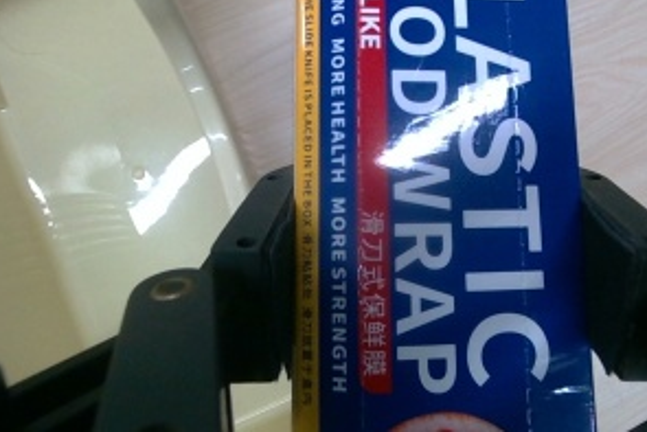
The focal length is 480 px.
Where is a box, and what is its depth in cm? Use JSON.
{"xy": [444, 345], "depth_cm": 8.2}
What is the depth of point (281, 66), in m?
0.329
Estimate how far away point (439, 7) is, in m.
0.093
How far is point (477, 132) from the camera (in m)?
0.089
